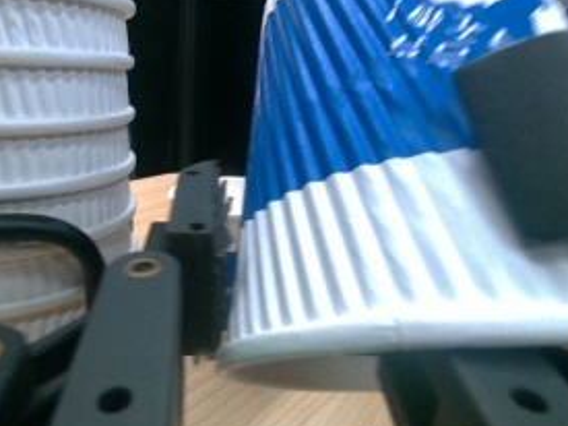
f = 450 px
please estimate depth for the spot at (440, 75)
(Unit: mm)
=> 80 mm
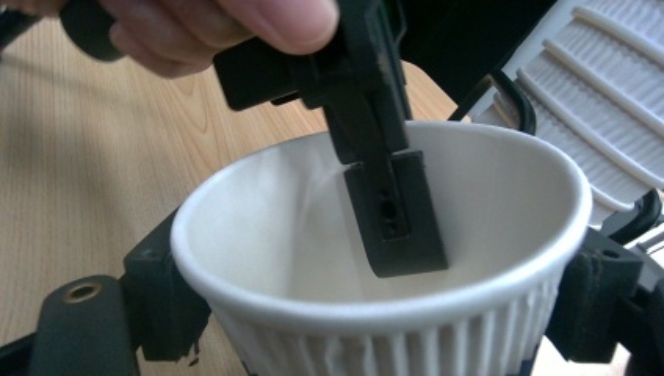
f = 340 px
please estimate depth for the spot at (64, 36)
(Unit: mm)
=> 221 mm
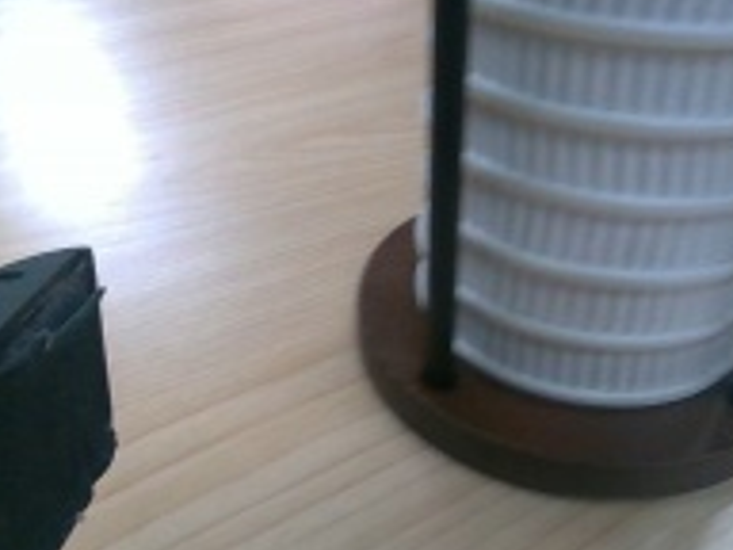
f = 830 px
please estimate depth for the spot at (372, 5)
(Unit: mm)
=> 415 mm
